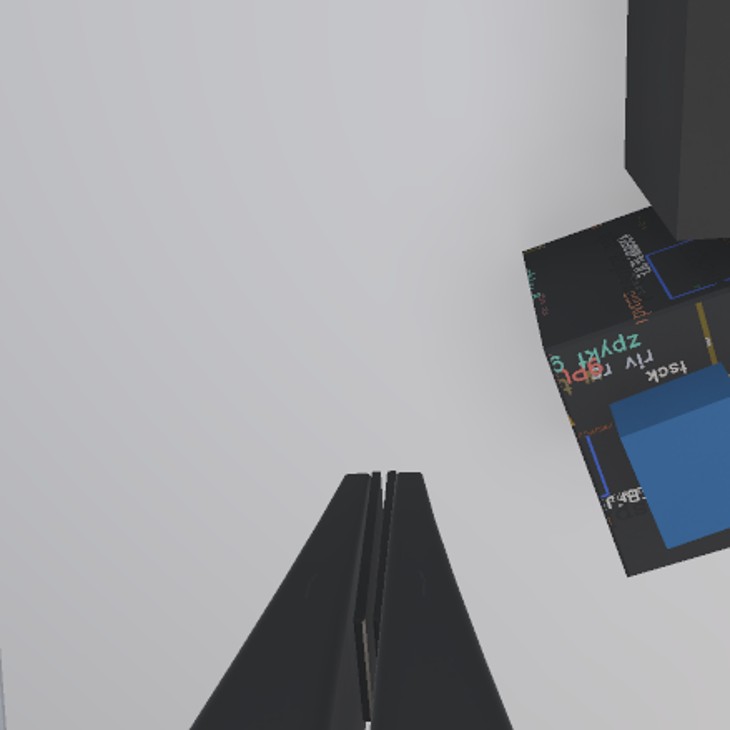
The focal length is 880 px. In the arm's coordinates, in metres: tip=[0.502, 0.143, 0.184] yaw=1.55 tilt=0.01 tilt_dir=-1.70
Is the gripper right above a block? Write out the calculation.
Block: pixel (695, 454)
Going straight down, the gripper lands at: (415, 255)
Error right in the image ~ 0.056 m
Error up in the image ~ -0.016 m
Image right, in the arm's axes = (cos(yaw), sin(yaw)) = (cos(1.55), sin(1.55)) = (0.021, 1.000)
Image up, in the arm's axes = (-sin(yaw), cos(yaw)) = (-1.000, 0.021)
Move = error right * image right + error up * image up = 0.056 * (0.021, 1.000) + (-0.016) * (-1.000, 0.021) = (0.017, 0.056) m
New position = tip + move = (0.502, 0.143) + (0.017, 0.056) = (0.519, 0.199) m
Distance to move = sqrt(0.017**2 + 0.056**2) = 0.059 m
Lined up (within 0.02 m)? 0.059 >= 0.02, so no
